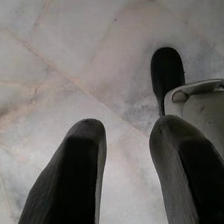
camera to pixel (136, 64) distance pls Roughly 63.4 centimeters
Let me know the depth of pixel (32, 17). Roughly 62.4 centimeters
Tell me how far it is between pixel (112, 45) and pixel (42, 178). Roughly 56.9 centimeters
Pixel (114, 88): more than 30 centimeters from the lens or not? Yes
